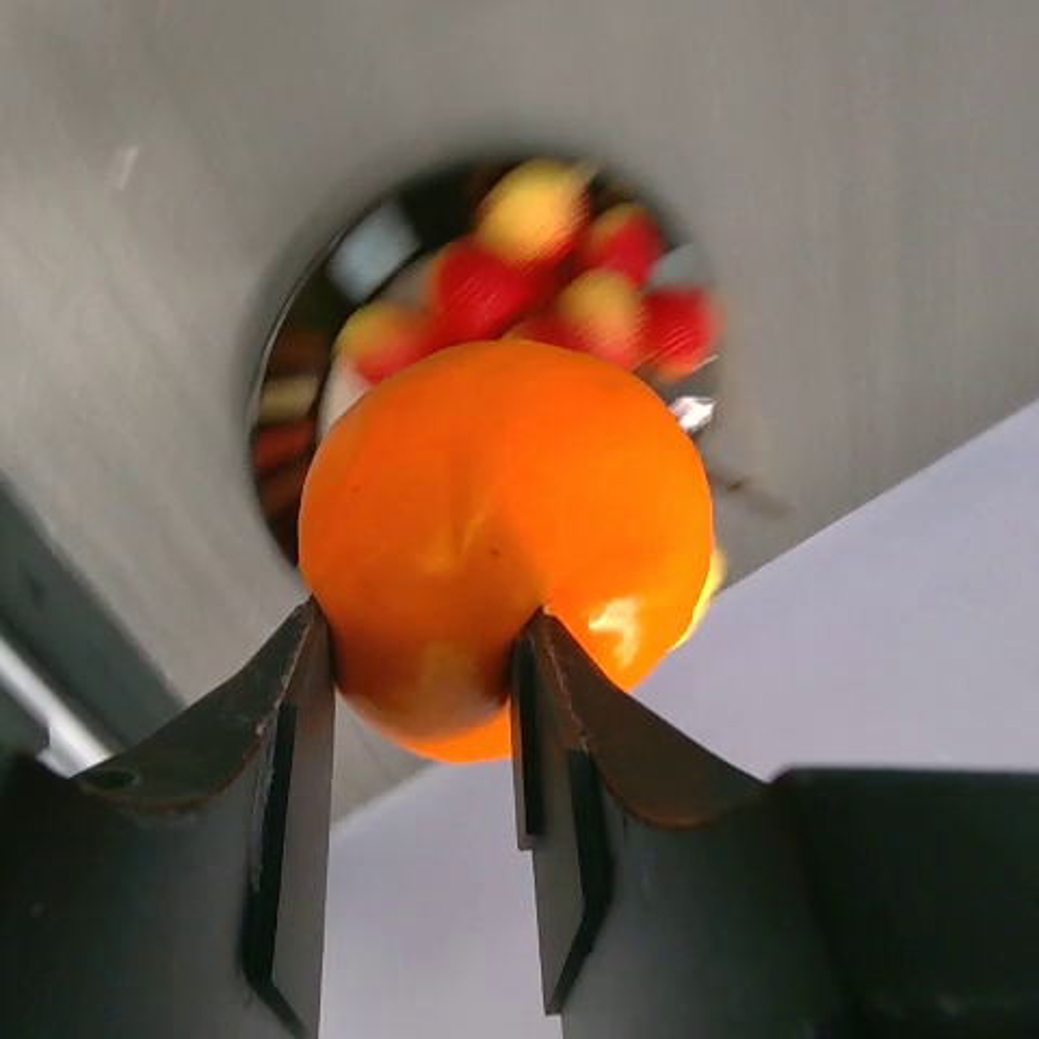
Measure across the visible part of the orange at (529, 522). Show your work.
True size ≈ 7.1 cm
Endpoints: (332, 628), (687, 438)
Size in the image = √((687 - 332)² + (628 - 438)²) = 403 px
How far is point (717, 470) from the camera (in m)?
0.485
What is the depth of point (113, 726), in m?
0.409
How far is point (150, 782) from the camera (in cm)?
7.1
